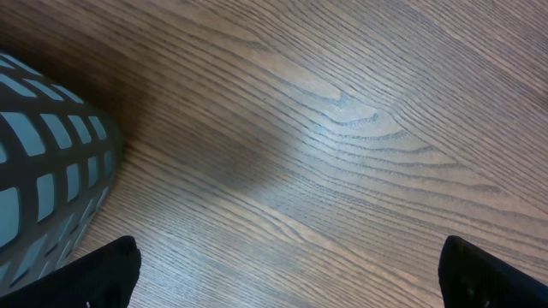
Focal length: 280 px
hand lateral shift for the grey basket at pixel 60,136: Left 4.2 inches
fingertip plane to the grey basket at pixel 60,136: 2.2 inches
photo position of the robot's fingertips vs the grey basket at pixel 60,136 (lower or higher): Lower
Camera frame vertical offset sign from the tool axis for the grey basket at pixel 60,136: Up
